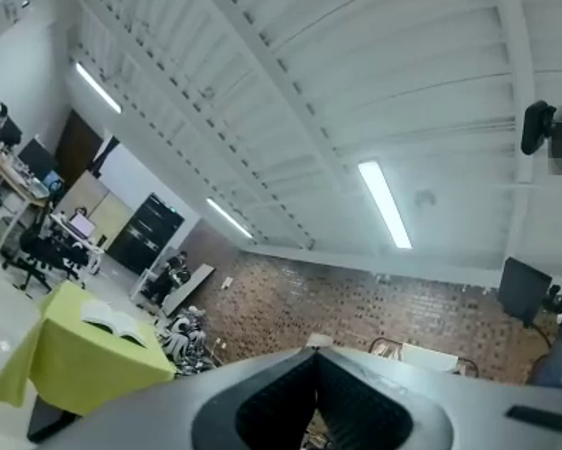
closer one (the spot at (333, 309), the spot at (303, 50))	the spot at (303, 50)
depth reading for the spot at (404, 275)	2.59 meters
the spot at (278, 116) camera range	2.25 meters
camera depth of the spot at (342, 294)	3.06 meters
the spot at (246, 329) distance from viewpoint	3.79 meters
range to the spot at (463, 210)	1.81 meters
